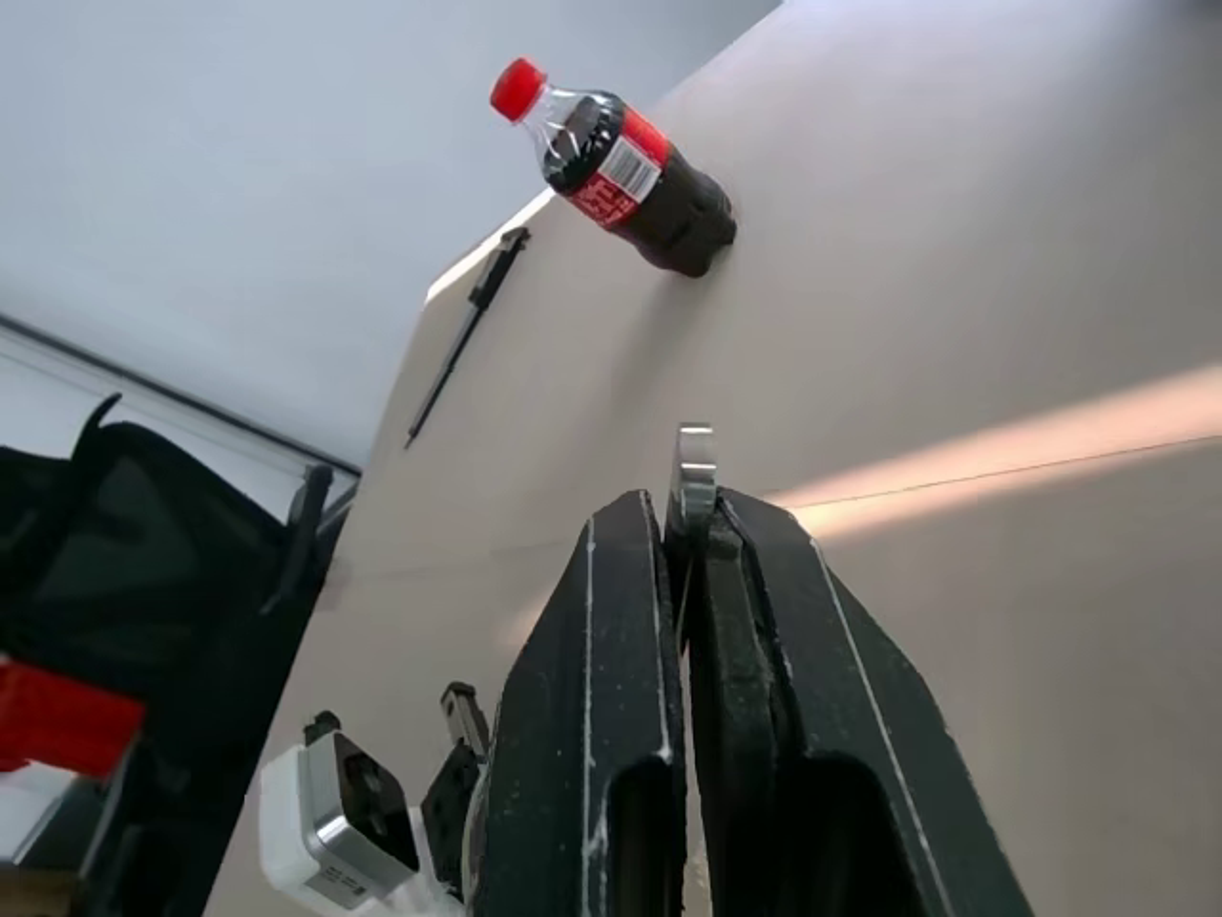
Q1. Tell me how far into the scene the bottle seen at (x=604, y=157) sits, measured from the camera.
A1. 36.8 centimetres

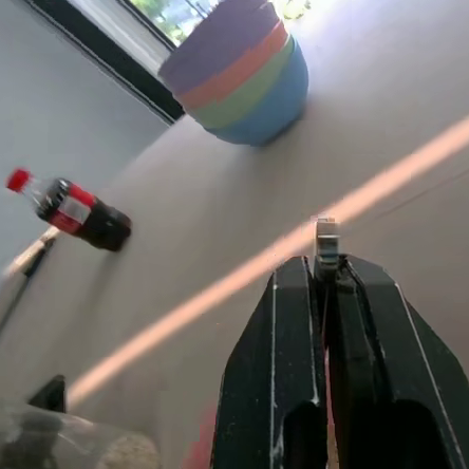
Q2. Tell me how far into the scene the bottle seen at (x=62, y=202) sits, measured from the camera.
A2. 49.3 centimetres

